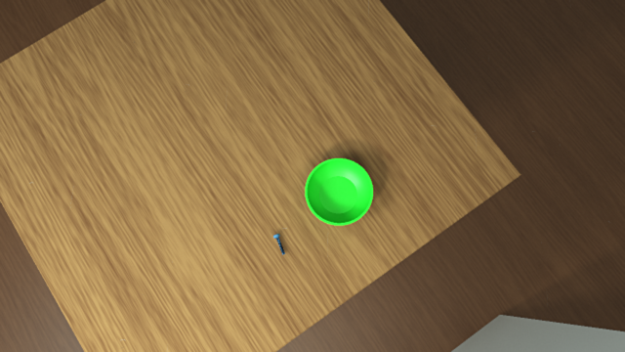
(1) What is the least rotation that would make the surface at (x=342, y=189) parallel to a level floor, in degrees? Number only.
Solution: 0
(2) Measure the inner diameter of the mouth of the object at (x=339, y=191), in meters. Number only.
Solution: 0.112
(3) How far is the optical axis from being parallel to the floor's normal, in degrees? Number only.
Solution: 13
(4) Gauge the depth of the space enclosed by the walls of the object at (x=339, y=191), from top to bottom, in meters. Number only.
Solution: 0.032
